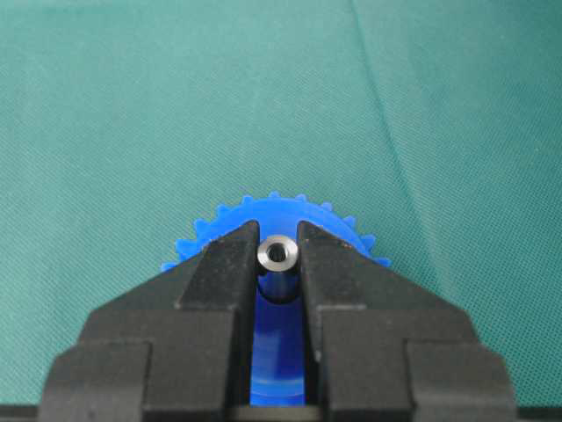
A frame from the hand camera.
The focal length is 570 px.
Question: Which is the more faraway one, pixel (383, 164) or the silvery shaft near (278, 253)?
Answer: pixel (383, 164)

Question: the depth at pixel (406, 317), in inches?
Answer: 3.7 inches

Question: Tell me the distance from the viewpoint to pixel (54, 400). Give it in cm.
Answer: 7.7 centimeters

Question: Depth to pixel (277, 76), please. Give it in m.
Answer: 0.264 meters

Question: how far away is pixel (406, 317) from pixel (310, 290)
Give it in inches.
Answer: 0.9 inches

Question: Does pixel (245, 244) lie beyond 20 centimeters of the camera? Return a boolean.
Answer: false

